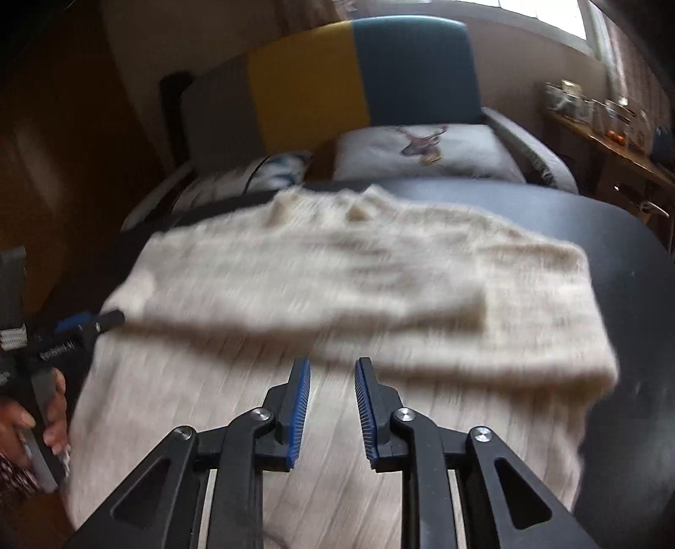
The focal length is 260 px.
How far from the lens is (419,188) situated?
28.4 centimetres

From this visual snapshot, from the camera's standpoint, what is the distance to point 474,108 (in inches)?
22.12

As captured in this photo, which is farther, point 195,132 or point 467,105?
point 195,132

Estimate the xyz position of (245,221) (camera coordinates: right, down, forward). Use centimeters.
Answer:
(-10.1, -8.6, 28.6)

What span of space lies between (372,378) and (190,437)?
0.233 feet

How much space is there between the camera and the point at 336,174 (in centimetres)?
60.2

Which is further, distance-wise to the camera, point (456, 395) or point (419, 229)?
point (419, 229)

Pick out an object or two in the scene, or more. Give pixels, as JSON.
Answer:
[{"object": "black padded table", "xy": [624, 236]}, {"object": "cream knitted sweater", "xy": [337, 275]}, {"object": "wooden side table", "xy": [635, 161]}]

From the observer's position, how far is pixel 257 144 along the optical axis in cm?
80.9

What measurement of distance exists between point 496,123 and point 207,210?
2.377 feet

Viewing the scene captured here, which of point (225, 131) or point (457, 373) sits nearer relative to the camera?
point (457, 373)

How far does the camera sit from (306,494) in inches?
4.43

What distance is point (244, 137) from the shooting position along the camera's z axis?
31.32 inches

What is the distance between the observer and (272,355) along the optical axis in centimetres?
17.4

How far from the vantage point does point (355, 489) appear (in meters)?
0.11

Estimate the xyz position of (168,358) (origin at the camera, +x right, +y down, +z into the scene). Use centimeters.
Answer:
(-14.3, 5.6, 19.1)

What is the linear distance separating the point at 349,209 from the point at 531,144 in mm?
467

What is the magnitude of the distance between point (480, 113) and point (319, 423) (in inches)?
35.13
